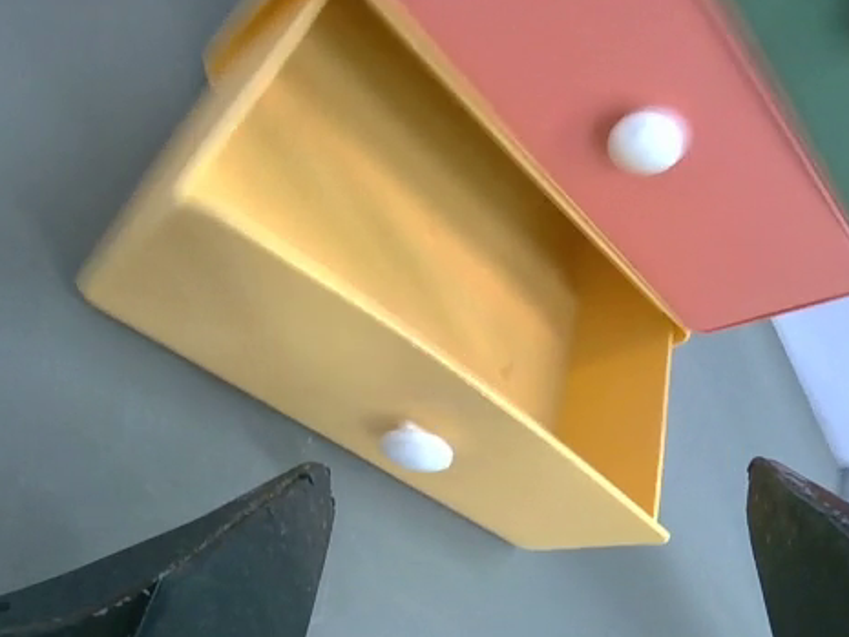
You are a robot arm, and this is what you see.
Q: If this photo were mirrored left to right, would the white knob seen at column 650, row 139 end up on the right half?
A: No
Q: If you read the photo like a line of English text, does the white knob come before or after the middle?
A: After
